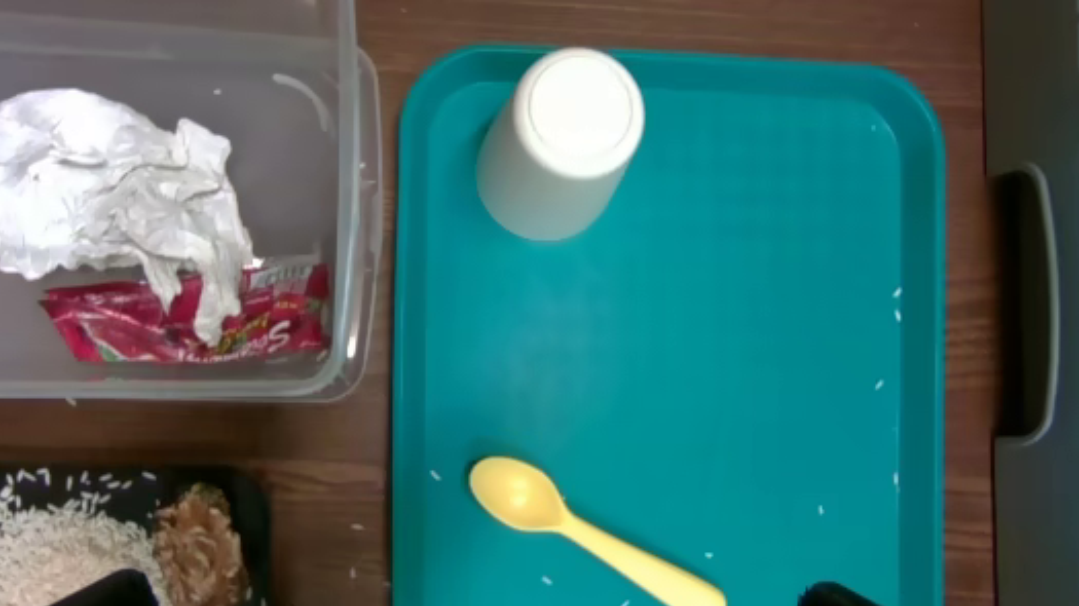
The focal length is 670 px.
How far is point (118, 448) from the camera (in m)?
0.346
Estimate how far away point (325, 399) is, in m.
0.345
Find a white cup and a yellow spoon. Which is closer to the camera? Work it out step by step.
White cup: at (562, 142), depth ≈ 27.9 cm
Yellow spoon: at (514, 491), depth ≈ 35.0 cm
Depths: 27.9 < 35.0
Closer to the camera: white cup
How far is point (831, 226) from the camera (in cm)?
38.0
